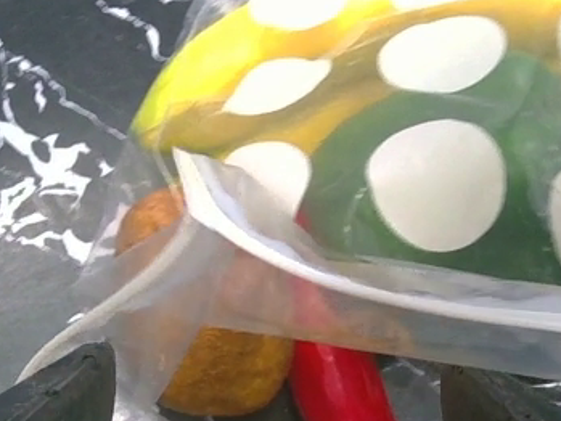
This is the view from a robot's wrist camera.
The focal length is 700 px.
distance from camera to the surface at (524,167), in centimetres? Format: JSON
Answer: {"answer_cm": 14.2}
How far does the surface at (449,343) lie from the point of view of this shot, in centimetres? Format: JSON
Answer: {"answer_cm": 11.6}
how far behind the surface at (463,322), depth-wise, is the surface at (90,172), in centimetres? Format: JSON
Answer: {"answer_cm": 13.4}
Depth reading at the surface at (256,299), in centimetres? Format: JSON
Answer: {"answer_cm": 13.5}
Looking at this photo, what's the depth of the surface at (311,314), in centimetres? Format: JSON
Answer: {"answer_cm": 12.8}
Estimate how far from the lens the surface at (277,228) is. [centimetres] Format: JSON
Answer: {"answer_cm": 13.8}
